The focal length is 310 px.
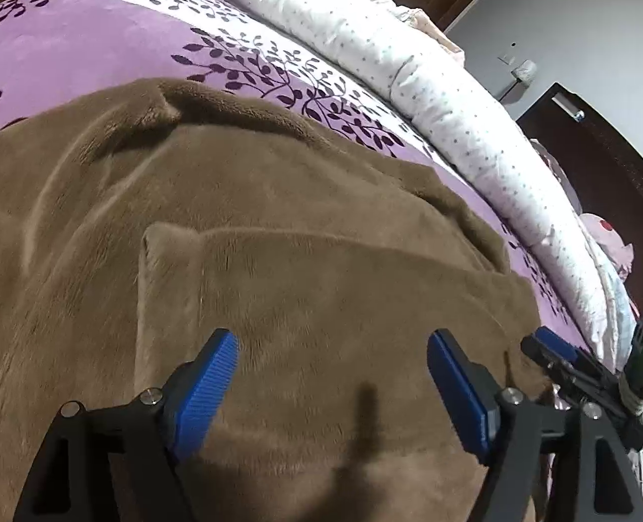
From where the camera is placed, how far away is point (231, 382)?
0.13m

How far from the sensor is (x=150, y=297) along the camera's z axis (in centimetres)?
12.2

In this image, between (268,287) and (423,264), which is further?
(423,264)

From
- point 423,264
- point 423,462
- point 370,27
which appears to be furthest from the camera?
point 370,27

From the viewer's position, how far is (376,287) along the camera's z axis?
21.3 cm

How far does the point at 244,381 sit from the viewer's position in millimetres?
135

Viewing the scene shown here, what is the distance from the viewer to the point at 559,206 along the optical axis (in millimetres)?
491

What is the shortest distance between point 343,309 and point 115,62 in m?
0.30

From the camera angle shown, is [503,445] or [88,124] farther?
[88,124]

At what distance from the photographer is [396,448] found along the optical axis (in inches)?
6.12

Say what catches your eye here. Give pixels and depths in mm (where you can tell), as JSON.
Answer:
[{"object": "dark headboard", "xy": [640, 190]}, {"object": "brown fleece garment", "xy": [257, 271], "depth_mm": 170}]

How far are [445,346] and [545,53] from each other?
2.50 metres

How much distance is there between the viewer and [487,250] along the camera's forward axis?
0.35m

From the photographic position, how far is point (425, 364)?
0.659ft

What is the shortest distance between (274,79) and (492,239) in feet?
1.13

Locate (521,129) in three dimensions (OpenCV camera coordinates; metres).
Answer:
(1.274, -0.829, 1.535)

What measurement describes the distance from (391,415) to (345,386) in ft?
0.12

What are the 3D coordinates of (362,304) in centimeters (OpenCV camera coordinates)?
(2.7, 2.8, 20.0)
